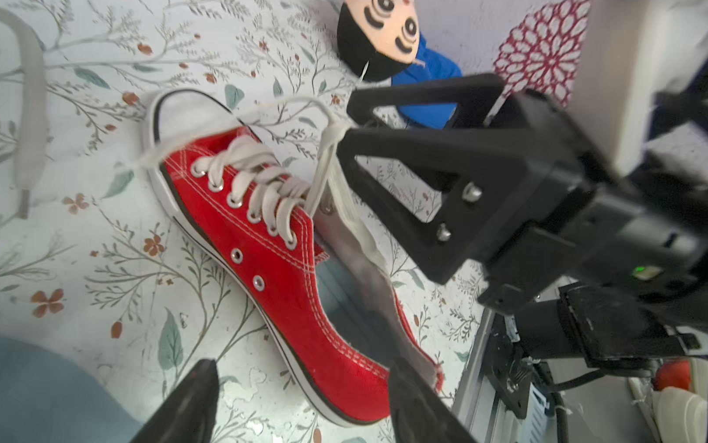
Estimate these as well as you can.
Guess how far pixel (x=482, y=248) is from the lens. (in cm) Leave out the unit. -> 12.1
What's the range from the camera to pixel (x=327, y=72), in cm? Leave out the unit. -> 36.3
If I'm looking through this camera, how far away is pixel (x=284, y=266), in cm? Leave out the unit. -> 15.2
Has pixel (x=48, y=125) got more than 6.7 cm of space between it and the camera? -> Yes.
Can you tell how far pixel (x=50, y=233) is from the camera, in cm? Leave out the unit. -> 13.6
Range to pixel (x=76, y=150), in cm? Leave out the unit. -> 15.6
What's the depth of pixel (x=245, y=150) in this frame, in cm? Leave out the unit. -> 18.1
